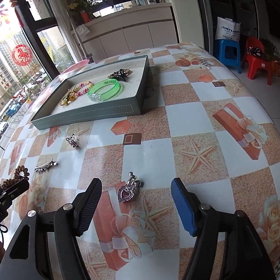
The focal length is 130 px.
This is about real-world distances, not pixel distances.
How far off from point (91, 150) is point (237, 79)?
1.070 ft

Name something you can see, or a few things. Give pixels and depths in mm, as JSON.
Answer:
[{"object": "table", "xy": [204, 120], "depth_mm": 173}]

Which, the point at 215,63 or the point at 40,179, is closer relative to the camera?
the point at 40,179

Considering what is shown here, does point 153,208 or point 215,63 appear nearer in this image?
point 153,208

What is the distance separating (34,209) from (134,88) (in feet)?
0.982

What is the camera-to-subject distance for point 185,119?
0.600 feet

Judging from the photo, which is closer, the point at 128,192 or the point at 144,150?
the point at 128,192

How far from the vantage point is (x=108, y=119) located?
223mm

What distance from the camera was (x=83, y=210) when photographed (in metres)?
0.067

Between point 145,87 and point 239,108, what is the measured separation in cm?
17.7

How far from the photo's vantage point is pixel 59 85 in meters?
0.355

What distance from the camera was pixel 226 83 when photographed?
0.691ft

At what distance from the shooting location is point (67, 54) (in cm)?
125.7

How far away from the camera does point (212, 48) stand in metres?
1.066

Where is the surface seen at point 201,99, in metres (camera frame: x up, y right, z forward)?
(0.070, 0.104, 0.202)

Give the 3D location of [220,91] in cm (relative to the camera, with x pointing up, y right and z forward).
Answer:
(9.0, 14.9, 20.1)

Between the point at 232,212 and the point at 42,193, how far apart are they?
10.36 inches

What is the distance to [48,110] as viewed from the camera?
0.312m
